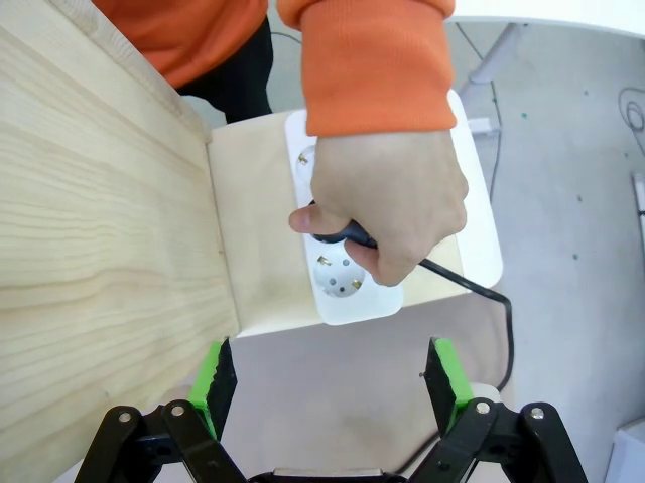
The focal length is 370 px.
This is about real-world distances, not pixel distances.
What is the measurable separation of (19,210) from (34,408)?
0.206 feet

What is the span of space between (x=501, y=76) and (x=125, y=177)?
5.326 feet

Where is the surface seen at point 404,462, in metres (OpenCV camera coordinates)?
(0.092, 0.242, 0.359)

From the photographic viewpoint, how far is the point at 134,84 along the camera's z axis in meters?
0.185

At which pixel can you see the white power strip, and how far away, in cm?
[347, 281], 27.8 cm

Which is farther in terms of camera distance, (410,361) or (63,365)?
(410,361)

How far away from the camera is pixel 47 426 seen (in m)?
0.080

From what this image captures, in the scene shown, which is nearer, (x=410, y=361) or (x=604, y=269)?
(x=410, y=361)

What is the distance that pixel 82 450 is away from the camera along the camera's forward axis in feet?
0.302

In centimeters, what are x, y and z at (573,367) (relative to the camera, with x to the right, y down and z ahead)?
(106.4, 50.4, 123.8)

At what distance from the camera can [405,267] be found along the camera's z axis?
0.603ft

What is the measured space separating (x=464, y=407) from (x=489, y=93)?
1.569m

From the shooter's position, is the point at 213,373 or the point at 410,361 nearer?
the point at 213,373

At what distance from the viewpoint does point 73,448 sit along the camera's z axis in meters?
0.088

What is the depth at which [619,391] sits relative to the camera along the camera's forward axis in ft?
3.992

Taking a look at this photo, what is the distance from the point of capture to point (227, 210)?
1.076 ft

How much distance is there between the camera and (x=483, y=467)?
0.355m

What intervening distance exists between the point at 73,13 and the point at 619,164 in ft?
6.363
